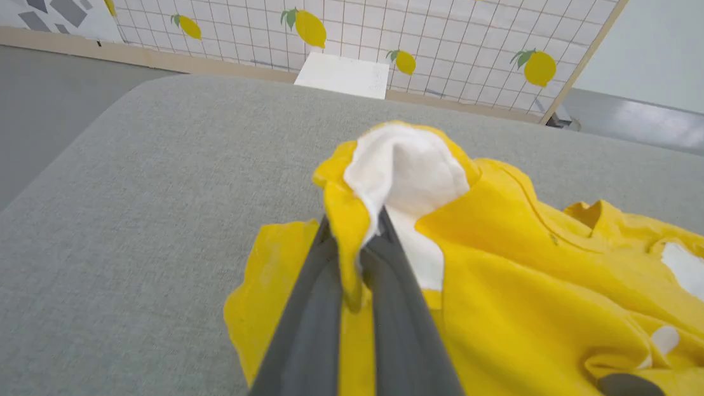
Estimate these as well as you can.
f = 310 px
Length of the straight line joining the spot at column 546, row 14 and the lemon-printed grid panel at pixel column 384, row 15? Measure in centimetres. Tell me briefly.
I get 36.7 cm.
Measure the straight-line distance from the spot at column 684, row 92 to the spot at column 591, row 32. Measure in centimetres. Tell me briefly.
Best guess: 55.7 cm.
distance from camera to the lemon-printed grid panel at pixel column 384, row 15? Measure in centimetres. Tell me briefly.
Maybe 71.9 cm.
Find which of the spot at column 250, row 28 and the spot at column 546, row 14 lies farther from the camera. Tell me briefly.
That's the spot at column 250, row 28.
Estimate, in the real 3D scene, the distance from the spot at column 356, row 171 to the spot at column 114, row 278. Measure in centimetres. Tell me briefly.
Close to 19.7 cm.
